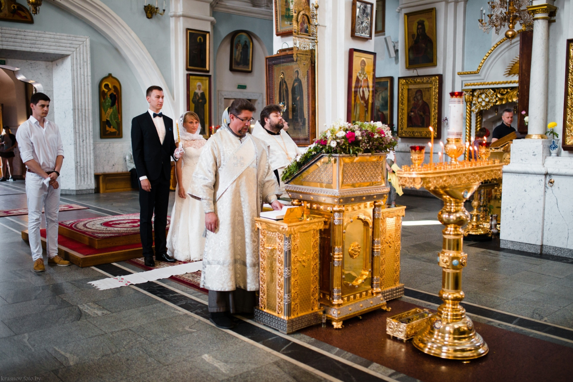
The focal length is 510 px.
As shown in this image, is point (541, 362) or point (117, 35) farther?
point (117, 35)

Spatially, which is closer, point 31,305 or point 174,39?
point 31,305

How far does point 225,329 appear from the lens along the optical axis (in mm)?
3736

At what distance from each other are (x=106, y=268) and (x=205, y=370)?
9.31 feet

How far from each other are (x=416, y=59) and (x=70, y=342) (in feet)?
35.0

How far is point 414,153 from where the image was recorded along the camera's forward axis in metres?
3.12

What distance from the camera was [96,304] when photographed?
4.30 meters

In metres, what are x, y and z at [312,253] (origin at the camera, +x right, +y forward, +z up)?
(0.19, 3.79, -0.46)

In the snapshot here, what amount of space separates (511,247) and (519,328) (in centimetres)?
296

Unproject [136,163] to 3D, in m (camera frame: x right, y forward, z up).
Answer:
(-1.55, 5.26, 0.28)

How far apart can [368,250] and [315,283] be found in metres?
0.59

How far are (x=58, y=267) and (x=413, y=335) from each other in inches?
152

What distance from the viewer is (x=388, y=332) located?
3609mm

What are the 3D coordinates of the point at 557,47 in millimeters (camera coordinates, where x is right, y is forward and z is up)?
(3327, 6262, 1754)

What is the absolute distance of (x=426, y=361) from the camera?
3209mm

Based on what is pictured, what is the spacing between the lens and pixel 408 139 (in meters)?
12.6

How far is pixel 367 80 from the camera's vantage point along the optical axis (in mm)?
8469

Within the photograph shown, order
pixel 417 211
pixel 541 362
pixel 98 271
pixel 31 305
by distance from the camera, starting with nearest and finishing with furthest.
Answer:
pixel 541 362 < pixel 31 305 < pixel 98 271 < pixel 417 211

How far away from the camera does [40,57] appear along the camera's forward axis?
11.5 meters

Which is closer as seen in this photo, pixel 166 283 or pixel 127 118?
pixel 166 283

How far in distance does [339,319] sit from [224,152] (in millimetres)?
1510

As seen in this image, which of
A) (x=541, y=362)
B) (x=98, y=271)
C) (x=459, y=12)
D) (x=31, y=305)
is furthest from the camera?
(x=459, y=12)

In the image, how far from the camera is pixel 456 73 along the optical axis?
38.3 ft
